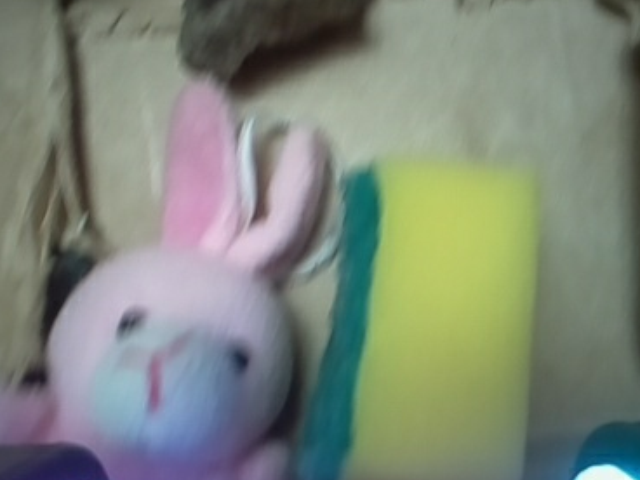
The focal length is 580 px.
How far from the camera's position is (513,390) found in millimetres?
73

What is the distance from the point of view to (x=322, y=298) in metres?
0.11

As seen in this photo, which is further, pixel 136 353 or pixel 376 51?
pixel 376 51

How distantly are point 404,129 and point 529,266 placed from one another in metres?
0.04

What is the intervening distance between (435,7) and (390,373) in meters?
0.07

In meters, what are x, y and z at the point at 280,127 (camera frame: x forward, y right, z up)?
(0.108, -0.007, 0.021)

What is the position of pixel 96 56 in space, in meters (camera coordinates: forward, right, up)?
(0.116, -0.045, 0.037)

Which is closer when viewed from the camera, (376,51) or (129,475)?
(129,475)

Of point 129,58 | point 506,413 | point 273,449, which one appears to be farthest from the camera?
point 129,58

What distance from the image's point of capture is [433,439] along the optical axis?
70 millimetres

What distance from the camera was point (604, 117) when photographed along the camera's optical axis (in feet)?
0.35

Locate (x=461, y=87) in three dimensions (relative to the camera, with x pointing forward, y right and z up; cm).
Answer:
(11.0, 2.7, 2.9)

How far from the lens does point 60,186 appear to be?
0.11 meters

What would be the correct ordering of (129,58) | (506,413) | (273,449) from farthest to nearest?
(129,58) > (273,449) > (506,413)

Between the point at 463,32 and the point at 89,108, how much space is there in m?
0.07

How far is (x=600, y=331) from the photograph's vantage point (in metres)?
0.10

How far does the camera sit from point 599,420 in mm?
102

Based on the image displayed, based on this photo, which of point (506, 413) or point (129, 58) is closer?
point (506, 413)

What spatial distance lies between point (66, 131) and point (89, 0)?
2.9 centimetres

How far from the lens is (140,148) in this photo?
4.46 inches

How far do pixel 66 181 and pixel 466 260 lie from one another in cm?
7.5

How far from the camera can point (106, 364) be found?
3.00 inches

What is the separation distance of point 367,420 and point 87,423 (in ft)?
0.12
